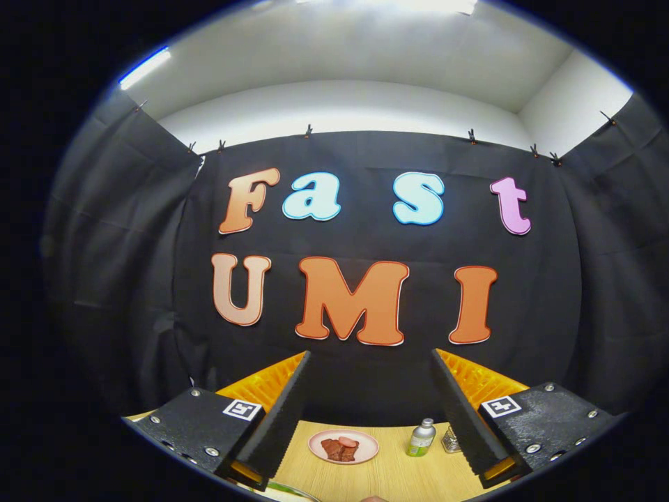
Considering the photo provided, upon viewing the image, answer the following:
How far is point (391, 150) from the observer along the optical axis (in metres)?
0.917

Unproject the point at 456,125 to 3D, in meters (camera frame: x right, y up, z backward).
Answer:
(1.043, 1.353, -1.567)

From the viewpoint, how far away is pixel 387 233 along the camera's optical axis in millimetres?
765

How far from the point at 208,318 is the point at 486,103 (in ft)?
11.087

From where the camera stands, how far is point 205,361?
884 mm

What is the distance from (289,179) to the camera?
0.958 meters

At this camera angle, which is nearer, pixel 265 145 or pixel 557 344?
pixel 557 344

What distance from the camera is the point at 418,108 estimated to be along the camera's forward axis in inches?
65.48

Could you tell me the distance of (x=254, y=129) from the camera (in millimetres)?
1732

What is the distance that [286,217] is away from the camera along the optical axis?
88.2 centimetres

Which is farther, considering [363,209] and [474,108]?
[474,108]

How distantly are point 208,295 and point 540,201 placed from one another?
5.244 ft

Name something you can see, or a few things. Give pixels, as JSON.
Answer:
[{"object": "small bottle", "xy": [421, 438]}, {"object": "table", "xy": [394, 474]}, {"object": "pink plate", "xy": [321, 446]}]

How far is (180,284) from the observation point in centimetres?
92.2

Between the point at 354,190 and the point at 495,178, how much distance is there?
0.643 m

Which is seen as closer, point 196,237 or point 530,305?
point 530,305

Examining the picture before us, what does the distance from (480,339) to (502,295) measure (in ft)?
0.643

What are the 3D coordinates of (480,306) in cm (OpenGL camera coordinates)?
(47.9, -21.2, -62.7)
